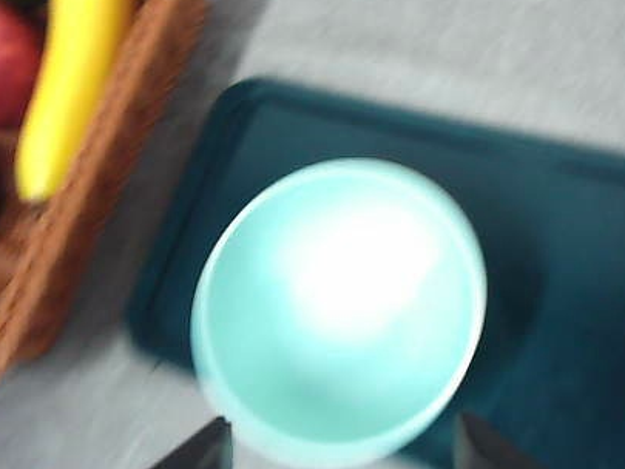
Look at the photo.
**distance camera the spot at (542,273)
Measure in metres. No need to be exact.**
0.31 m

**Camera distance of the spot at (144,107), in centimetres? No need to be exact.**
39 cm

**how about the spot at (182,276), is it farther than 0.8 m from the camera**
no

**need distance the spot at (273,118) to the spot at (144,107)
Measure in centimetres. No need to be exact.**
7 cm

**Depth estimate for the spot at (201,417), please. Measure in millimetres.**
345 mm

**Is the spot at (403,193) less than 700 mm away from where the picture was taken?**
yes

